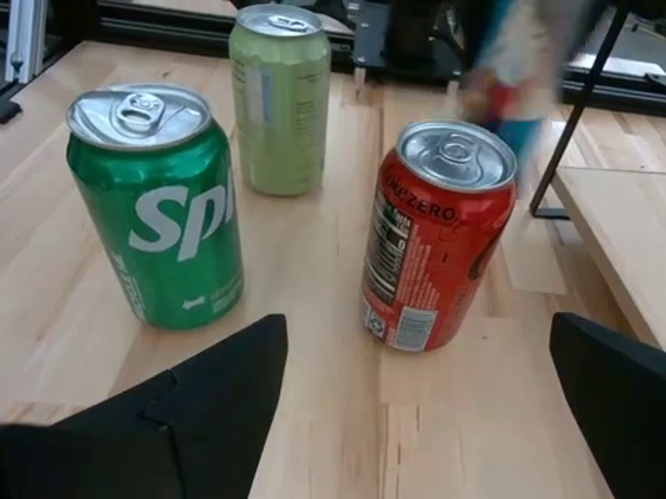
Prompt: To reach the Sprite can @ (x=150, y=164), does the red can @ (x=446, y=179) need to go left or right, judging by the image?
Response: left

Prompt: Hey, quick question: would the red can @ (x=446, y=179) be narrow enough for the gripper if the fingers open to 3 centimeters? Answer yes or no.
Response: no

